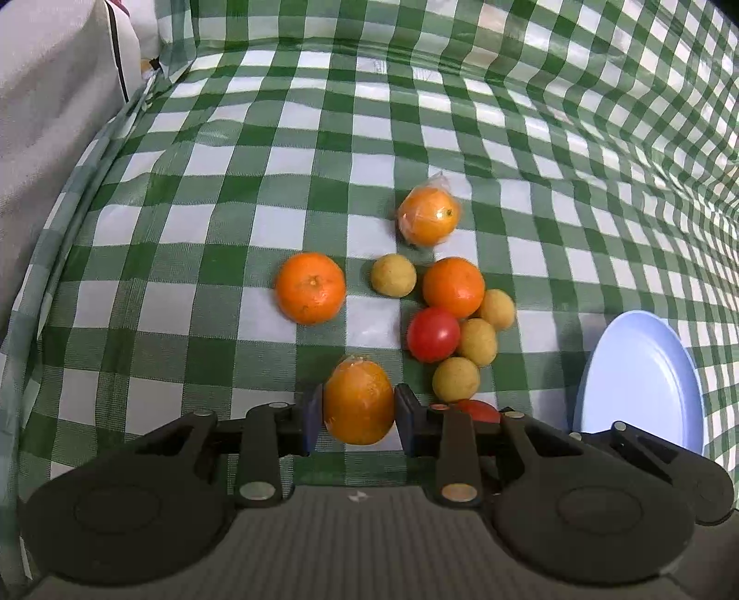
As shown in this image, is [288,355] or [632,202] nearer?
[288,355]

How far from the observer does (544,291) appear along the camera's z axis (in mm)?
234

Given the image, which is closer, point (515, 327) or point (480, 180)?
point (515, 327)

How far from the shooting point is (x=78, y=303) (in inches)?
6.42

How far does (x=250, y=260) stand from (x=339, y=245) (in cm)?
5.7

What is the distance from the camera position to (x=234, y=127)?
0.770 feet

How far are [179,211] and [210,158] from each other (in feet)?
0.170

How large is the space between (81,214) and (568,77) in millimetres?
536

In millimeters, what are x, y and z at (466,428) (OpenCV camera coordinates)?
(29, 33, 86)

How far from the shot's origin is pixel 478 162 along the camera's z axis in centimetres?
26.7

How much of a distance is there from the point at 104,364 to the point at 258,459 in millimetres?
150

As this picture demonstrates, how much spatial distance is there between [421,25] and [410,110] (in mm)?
123

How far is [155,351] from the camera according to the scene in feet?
0.544

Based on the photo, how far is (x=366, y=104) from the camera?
0.899ft

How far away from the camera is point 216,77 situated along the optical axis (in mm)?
266

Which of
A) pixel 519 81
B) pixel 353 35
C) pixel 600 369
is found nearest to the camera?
pixel 600 369

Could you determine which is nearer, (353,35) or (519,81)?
(353,35)

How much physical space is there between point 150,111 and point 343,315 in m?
0.268

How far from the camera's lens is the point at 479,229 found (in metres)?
0.242

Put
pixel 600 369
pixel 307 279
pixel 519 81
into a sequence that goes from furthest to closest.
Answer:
pixel 519 81 > pixel 600 369 > pixel 307 279

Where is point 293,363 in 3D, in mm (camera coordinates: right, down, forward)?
(-37, 31, 182)

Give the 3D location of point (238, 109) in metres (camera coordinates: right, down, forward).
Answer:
(-0.106, -0.170, 0.245)

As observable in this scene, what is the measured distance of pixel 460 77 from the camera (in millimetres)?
321
